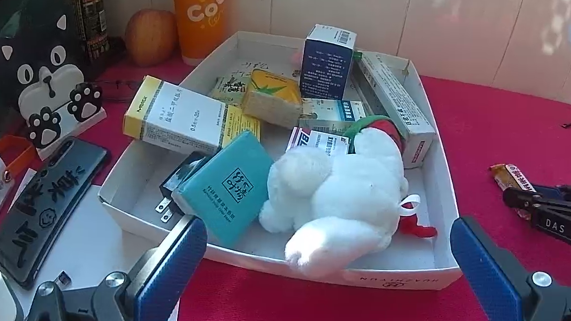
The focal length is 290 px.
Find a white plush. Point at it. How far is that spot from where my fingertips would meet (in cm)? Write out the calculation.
Where the fingertips would meet: pixel (327, 207), depth ~ 13.1 cm
White plush: pixel (341, 203), depth ~ 16.4 cm
Ahead = object depth - fingertip depth = 16.4 - 13.1 = 3.3 cm
Right of the fingertips ~ 0.8 cm
Down from the fingertips ~ 0.6 cm
Total distance = sqrt(ahead**2 + right**2 + down**2) = sqrt(3.3**2 + 0.8**2 + 0.6**2) = 3.4 cm
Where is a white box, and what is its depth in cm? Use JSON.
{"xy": [412, 262], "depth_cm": 19.9}
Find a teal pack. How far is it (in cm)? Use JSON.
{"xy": [227, 192], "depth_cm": 18.2}
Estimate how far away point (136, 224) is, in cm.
15.8
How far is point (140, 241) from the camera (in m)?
0.17
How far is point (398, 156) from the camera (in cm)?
20.2
